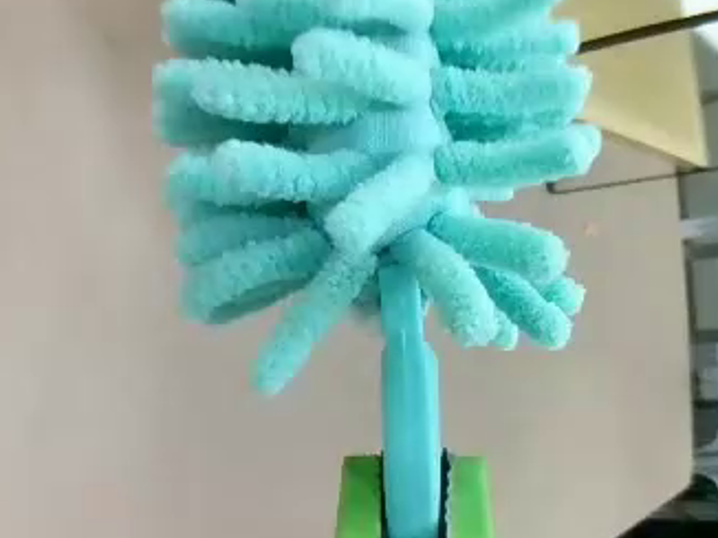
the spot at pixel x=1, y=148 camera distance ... 36.5 cm.
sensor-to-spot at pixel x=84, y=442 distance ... 38.7 cm.
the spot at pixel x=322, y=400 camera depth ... 51.8 cm.
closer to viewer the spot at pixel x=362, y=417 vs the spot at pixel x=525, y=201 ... The spot at pixel x=362, y=417.
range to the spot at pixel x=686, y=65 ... 65.5 cm.
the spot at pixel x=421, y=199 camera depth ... 12.7 cm.
